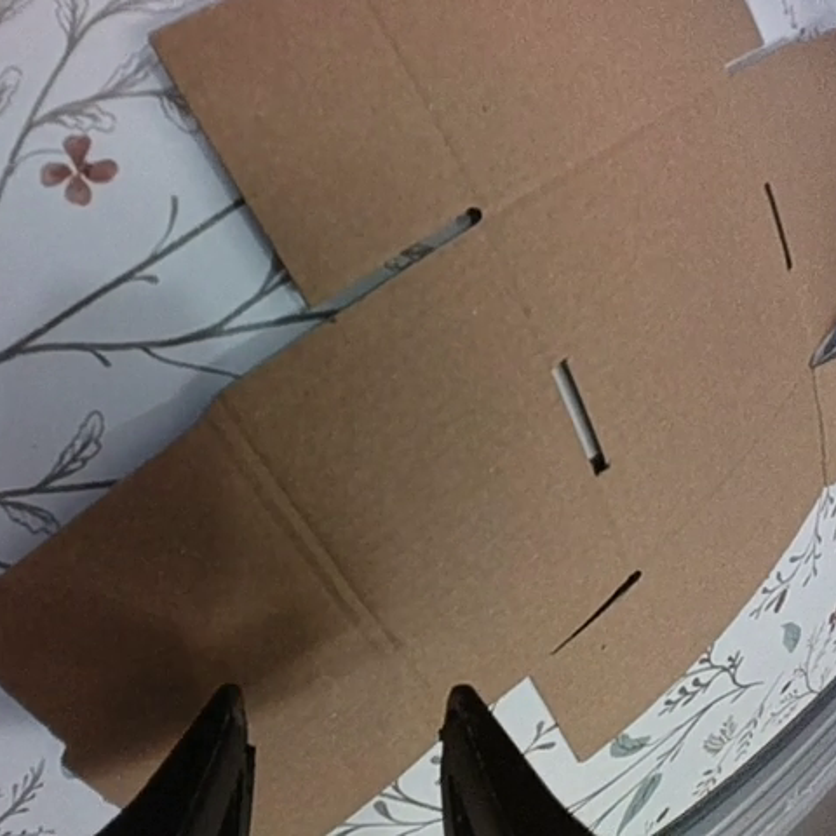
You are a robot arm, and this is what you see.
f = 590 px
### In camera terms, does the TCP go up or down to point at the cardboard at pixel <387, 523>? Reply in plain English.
Head up to aim at the cardboard at pixel <387, 523>.

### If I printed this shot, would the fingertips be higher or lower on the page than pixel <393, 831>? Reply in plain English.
The fingertips are higher in the shot.

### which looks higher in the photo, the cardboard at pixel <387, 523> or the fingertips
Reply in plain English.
In the photo, the cardboard at pixel <387, 523> appears higher than the fingertips.

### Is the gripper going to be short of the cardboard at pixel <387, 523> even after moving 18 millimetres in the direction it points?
yes

